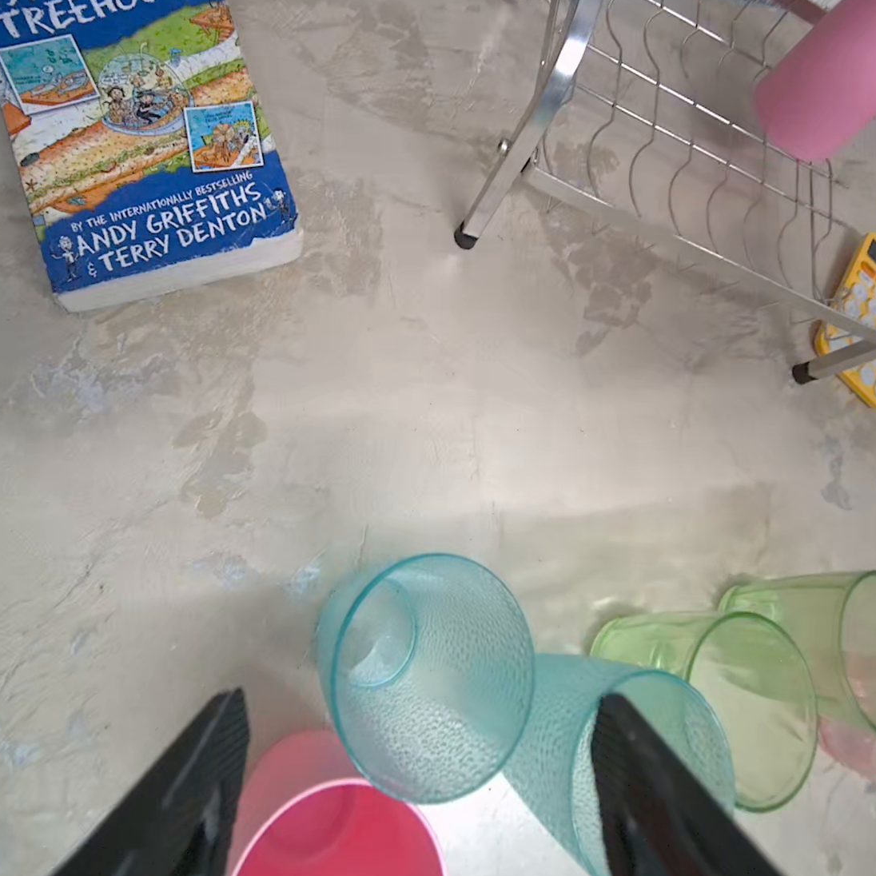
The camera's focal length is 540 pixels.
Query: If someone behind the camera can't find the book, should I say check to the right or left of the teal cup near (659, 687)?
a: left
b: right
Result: a
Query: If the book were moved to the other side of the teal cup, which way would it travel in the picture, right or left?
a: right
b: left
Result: a
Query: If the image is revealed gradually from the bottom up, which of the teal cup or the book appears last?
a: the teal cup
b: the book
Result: b
